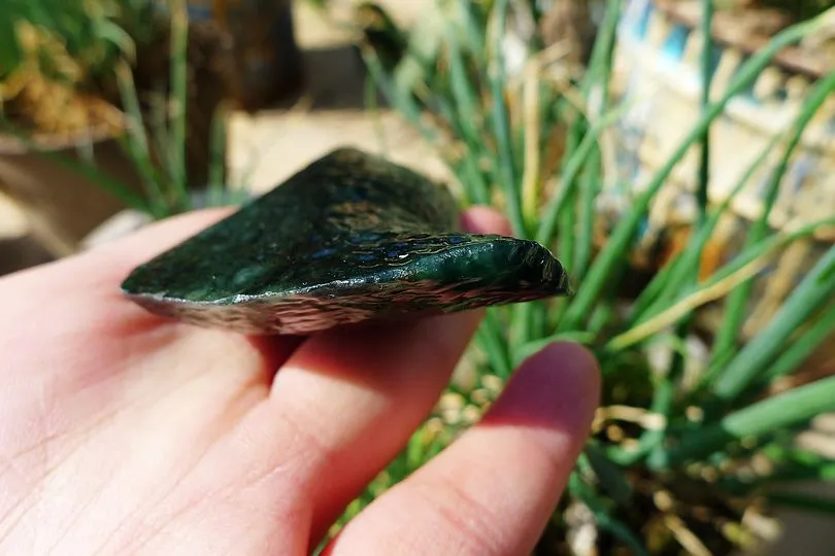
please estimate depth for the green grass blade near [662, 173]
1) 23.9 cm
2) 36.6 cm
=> 2
